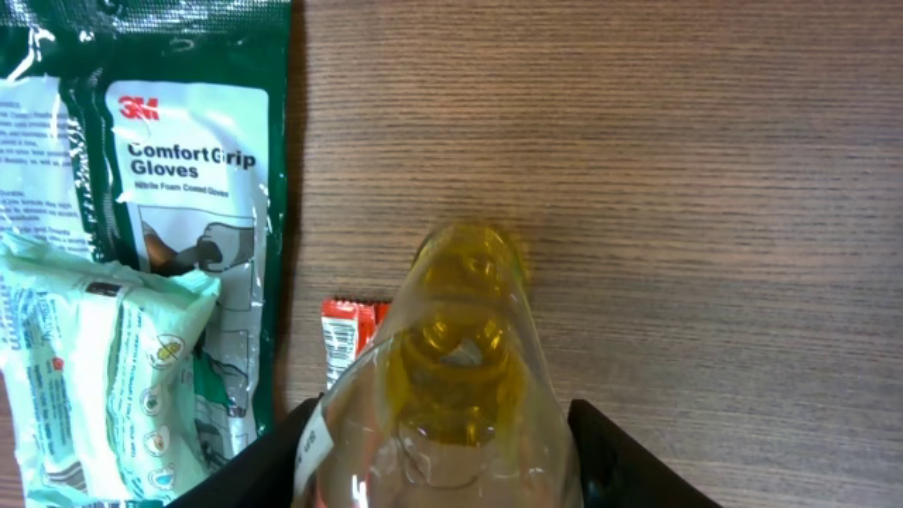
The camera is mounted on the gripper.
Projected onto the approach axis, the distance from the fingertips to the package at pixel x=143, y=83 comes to 4.2 inches.
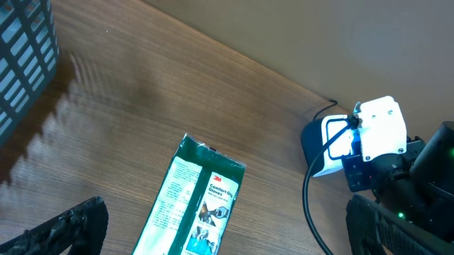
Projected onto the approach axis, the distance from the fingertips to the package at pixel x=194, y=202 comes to 8.9 inches.
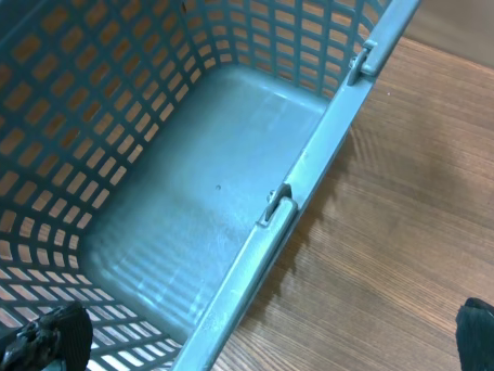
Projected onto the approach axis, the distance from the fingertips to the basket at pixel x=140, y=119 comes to 14.8 inches.
